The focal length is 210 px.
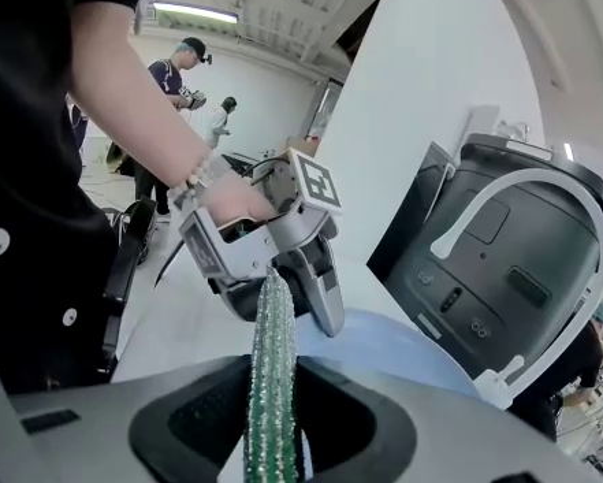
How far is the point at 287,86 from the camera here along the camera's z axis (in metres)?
2.505

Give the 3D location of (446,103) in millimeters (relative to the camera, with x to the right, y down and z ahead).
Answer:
(434, -411, 493)

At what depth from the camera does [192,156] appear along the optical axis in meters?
0.155

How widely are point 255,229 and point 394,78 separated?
0.638m

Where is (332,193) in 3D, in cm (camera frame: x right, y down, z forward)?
(3.3, -5.0, 21.2)

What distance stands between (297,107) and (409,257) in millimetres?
2683

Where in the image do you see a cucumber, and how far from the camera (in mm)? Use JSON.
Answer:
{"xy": [272, 394], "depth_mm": 74}

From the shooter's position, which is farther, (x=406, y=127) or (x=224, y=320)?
(x=406, y=127)

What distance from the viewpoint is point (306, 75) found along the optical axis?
100.21 inches

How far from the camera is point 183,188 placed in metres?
0.152

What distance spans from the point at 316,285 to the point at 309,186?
0.090 metres

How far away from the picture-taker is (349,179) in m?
0.598

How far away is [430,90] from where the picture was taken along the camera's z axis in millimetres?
485

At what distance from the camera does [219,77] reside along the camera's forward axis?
2.288 meters

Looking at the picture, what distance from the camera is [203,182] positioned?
0.510 ft

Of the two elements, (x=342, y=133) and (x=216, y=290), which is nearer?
(x=216, y=290)

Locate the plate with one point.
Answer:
[402,352]

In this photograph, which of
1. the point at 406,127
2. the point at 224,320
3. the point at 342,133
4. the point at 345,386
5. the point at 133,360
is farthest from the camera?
the point at 342,133

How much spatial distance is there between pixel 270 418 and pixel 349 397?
3.4 centimetres
